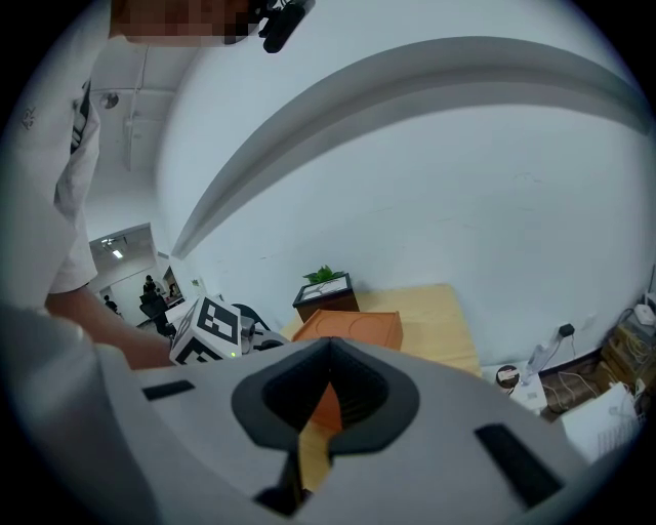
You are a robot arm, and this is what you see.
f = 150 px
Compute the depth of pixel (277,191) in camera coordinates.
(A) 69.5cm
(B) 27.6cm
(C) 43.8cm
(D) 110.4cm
(A) 69.5cm
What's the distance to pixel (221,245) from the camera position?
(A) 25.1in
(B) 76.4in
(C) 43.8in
(C) 43.8in
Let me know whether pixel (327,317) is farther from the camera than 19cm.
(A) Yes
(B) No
(A) Yes
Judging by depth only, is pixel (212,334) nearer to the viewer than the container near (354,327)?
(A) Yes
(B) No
(A) Yes
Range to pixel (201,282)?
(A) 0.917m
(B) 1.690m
(B) 1.690m
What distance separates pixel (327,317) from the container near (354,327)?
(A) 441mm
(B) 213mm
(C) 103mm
(C) 103mm
